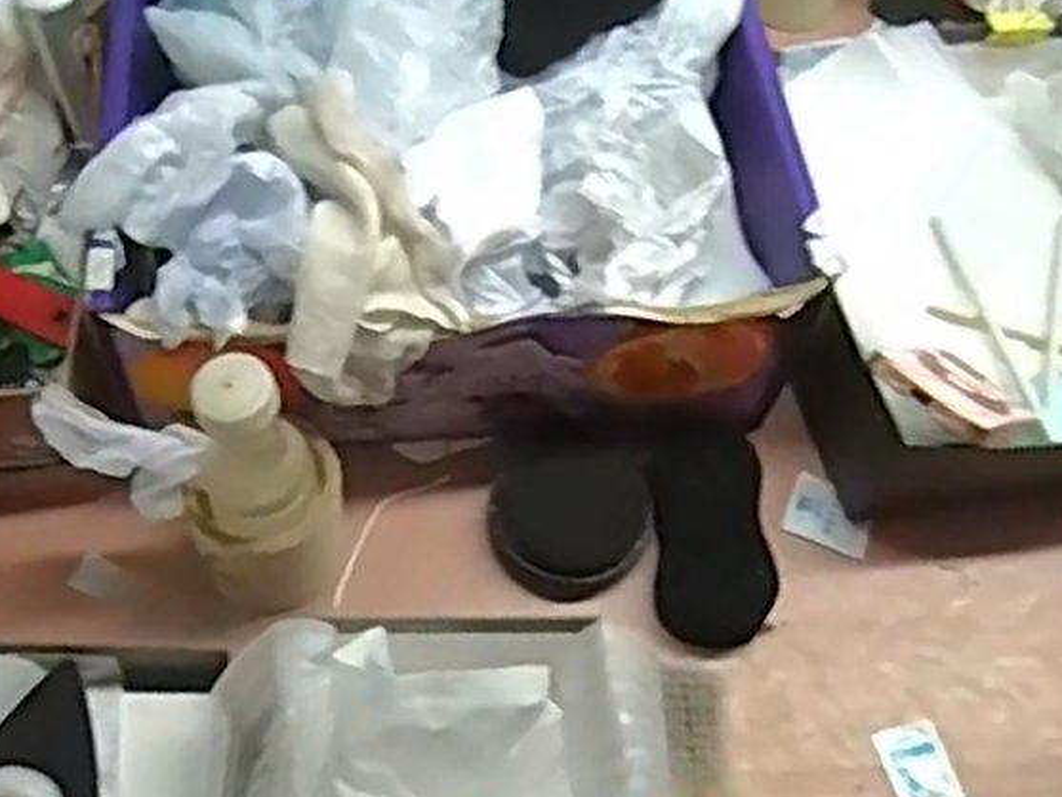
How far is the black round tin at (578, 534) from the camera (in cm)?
73.0
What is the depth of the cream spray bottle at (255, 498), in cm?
65.7
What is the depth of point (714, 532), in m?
0.705
